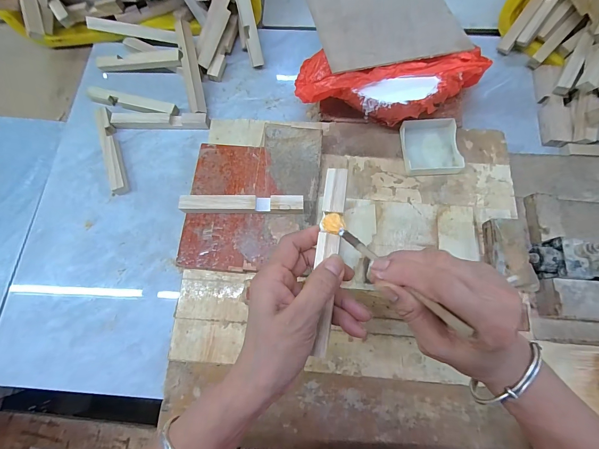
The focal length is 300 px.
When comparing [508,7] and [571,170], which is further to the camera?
[508,7]

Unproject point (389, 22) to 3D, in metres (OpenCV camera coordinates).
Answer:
(0.117, -0.262, 0.388)

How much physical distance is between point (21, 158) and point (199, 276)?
0.374 m

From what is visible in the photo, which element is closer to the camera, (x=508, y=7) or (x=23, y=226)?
(x=23, y=226)

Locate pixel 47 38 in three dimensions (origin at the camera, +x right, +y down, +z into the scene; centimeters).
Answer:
(-42.7, -31.5, 50.6)

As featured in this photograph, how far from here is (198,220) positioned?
1.227ft

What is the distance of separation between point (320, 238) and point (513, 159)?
1.193 ft

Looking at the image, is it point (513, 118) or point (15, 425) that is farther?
point (15, 425)

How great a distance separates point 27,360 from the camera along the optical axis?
0.388 meters

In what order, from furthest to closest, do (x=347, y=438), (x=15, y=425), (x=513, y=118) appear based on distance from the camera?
(x=15, y=425), (x=513, y=118), (x=347, y=438)

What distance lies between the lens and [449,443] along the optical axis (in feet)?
1.095

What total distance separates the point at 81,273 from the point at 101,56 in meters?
0.366

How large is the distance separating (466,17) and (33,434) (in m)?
1.137

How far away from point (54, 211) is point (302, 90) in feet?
1.336

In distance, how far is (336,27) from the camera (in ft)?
1.257

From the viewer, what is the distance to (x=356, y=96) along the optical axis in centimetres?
37.2

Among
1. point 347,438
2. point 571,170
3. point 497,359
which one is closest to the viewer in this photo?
point 497,359

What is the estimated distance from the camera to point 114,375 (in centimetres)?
37.4

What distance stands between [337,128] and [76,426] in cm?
72.8

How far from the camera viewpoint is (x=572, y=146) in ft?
1.437

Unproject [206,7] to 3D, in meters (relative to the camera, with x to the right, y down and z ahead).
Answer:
(-0.154, -0.358, 0.492)

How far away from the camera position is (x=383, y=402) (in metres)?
0.346

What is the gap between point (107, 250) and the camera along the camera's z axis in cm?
42.3
